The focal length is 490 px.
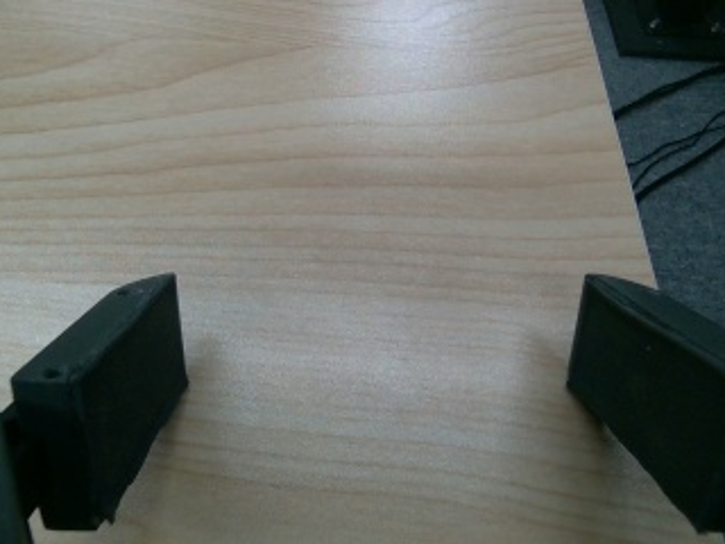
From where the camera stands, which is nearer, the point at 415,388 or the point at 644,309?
the point at 644,309

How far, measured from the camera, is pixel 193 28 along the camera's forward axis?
0.153m

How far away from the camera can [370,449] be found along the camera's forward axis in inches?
3.77

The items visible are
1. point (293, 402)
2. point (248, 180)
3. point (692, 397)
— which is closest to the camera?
point (692, 397)

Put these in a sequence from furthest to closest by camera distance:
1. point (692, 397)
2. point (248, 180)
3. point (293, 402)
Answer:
1. point (248, 180)
2. point (293, 402)
3. point (692, 397)

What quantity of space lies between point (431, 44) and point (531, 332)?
0.313 feet

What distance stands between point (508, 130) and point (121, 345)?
11.3cm

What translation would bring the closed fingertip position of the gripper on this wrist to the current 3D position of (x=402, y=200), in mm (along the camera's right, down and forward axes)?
(7, -24, 12)

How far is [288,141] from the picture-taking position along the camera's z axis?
132 mm

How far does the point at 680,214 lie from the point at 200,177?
120.9 cm

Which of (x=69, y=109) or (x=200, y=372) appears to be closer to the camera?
(x=200, y=372)

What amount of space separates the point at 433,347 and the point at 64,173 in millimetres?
104

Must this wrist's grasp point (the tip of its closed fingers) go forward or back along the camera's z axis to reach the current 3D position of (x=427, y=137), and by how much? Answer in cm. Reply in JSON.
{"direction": "forward", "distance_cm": 2.2}

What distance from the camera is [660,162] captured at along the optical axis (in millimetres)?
1156

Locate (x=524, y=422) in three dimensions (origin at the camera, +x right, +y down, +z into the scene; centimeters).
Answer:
(3.2, 3.0, 9.9)

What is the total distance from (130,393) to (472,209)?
0.088 meters

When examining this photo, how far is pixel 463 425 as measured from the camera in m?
0.099

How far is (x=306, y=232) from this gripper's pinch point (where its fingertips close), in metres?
0.024

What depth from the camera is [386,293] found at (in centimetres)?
11.2

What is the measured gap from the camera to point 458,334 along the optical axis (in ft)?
0.354

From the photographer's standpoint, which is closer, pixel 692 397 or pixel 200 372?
pixel 692 397

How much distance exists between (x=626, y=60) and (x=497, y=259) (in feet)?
4.846

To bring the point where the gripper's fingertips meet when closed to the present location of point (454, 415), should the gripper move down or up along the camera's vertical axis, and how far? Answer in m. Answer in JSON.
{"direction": "down", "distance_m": 0.022}

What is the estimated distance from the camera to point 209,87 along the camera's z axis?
0.463ft

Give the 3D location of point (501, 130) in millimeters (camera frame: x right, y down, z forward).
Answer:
(38, -39, 137)

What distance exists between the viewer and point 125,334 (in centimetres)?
6.9

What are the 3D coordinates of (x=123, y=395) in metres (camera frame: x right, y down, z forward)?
(-0.034, 0.017, 0.067)
